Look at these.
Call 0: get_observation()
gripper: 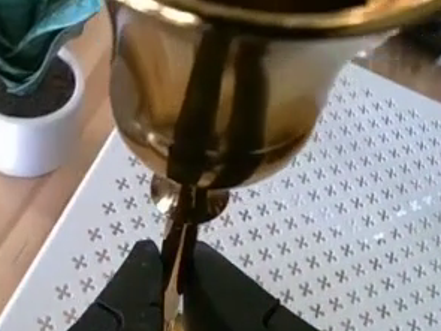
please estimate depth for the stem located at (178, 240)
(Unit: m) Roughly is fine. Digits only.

0.10

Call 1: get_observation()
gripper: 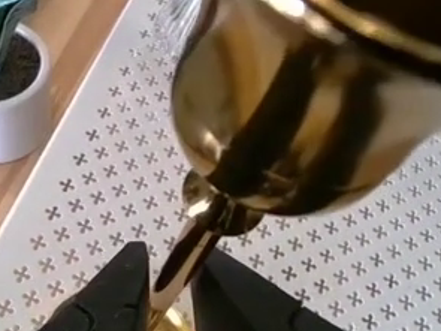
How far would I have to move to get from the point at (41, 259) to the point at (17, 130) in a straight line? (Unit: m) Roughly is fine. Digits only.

0.19

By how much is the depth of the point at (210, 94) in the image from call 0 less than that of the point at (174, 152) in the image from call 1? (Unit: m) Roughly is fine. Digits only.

0.19

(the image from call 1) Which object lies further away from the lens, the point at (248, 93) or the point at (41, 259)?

point at (41, 259)

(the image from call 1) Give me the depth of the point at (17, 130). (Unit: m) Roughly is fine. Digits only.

0.36

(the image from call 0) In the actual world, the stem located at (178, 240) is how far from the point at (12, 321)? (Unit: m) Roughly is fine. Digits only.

0.14

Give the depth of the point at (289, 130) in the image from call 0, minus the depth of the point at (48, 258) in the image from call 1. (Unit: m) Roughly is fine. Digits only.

-0.13

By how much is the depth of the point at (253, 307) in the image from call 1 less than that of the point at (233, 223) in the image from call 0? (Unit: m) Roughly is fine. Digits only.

0.18

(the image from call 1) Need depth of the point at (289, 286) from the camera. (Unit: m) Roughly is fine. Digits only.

0.23

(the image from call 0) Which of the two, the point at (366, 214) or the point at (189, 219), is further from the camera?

point at (366, 214)

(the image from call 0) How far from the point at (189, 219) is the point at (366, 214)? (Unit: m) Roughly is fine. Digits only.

0.22

